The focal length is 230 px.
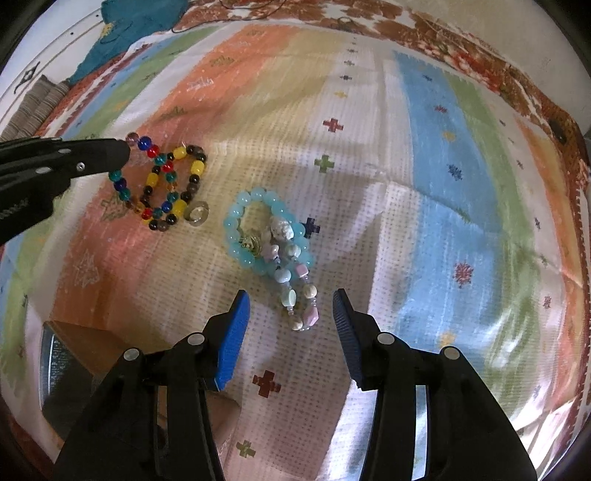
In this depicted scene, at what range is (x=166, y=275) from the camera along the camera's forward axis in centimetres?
15.5

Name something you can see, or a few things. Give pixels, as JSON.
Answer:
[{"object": "brown box", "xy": [85, 352]}, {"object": "pastel stone bracelet", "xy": [299, 292]}, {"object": "light-blue bead bracelet", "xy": [255, 229]}]

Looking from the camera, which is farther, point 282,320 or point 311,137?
point 311,137

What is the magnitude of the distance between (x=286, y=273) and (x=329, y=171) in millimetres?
91

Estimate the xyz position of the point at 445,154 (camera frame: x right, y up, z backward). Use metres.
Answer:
(0.169, 0.099, -0.201)

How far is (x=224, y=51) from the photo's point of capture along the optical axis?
0.268m

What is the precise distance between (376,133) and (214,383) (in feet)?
0.772

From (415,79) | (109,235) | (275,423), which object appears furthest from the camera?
(415,79)

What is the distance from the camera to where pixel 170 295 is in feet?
0.493

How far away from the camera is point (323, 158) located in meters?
0.184

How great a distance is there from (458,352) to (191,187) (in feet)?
0.695

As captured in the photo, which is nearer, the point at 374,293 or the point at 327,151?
the point at 374,293

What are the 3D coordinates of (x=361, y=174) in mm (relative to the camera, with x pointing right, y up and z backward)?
(55, 56, -177)

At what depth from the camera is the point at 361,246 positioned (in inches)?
6.30

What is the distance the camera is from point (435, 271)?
0.507ft

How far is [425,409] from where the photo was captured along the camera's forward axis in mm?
118

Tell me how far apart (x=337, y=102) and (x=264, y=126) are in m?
0.091

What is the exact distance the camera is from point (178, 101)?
0.734 feet
